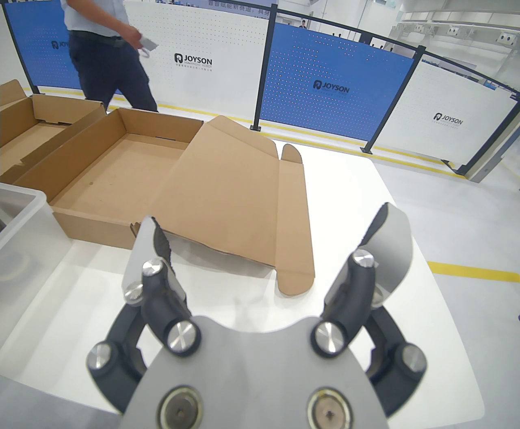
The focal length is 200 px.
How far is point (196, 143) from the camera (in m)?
0.39
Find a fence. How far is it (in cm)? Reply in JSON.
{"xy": [372, 88], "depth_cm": 200.6}
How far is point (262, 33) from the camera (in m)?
1.79
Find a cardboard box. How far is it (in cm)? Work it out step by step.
Location: (215, 183)
Edge pixels: (52, 152), (308, 219)
Apparent span = √((308 - 52)² + (219 - 152)²) = 265 px
Actual span ≈ 48.2 cm
Depth = focal length · actual span / apparent span = 200 · 48.2 / 265 = 36.4 cm
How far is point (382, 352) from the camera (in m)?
0.07
